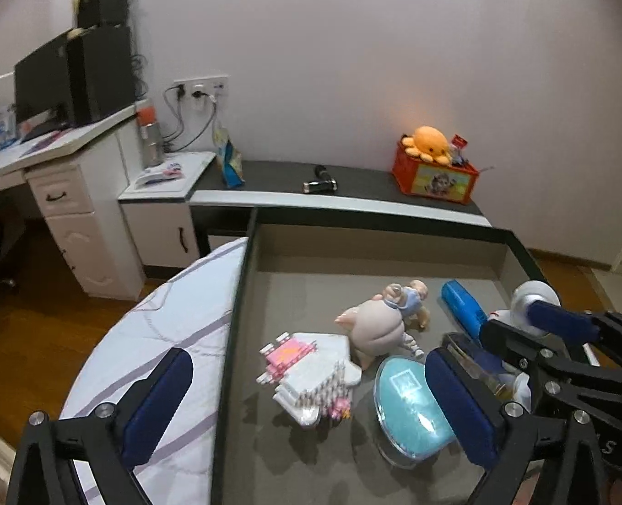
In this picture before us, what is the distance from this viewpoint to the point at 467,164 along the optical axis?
1043 mm

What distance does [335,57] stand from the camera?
0.90m

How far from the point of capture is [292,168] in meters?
1.14

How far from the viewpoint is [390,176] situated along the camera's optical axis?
118.1 cm

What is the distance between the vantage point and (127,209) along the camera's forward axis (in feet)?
2.90

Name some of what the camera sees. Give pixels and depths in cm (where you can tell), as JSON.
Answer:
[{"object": "desk", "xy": [62, 169]}, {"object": "pink-and-white brick model", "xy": [311, 382], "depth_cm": 12.4}, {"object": "teal oval case", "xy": [414, 407], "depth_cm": 13.5}, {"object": "striped cloth", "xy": [167, 315], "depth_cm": 20.7}, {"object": "orange toy crate", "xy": [435, 178], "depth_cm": 101.2}, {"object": "grey tray", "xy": [240, 315]}]

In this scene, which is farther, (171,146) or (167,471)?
(171,146)

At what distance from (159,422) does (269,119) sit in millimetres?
1174

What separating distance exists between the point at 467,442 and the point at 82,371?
25.6cm

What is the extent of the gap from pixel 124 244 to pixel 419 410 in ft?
3.73

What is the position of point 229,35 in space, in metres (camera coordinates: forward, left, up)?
(0.821, 0.305, 0.846)

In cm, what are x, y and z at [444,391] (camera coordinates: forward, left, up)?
(8.4, -4.8, -4.9)

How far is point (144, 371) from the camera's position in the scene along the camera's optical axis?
167 millimetres

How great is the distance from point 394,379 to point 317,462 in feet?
0.23

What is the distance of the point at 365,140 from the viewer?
1131 millimetres

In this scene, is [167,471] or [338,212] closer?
[167,471]

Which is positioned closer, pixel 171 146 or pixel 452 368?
pixel 452 368

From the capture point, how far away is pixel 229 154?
909mm
